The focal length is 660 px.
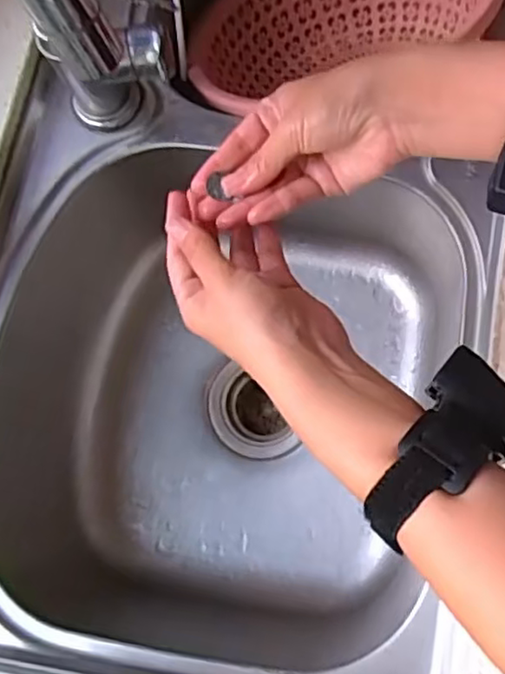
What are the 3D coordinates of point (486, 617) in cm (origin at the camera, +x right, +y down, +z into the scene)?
(9.5, 11.2, 26.1)

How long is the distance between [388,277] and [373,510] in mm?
413

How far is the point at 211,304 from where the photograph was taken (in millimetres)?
368

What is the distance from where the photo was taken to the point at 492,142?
1.130 ft

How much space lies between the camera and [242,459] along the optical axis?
692 millimetres

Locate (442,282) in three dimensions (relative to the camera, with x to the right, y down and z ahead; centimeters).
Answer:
(17.6, -5.1, 59.2)

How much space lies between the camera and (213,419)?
707 millimetres

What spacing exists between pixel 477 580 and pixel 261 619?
1.300 ft

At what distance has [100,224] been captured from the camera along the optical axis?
71.4 cm

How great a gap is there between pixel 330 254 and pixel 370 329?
9.0 cm

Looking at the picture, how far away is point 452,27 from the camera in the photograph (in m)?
0.687

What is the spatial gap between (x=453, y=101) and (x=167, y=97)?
304mm

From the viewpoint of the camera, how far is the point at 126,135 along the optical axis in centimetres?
57.7

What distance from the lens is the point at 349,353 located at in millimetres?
348

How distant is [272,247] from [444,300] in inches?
9.43

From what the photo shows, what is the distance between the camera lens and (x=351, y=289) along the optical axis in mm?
701

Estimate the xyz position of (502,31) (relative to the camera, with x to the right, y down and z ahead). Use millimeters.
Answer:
(235, -286, 587)
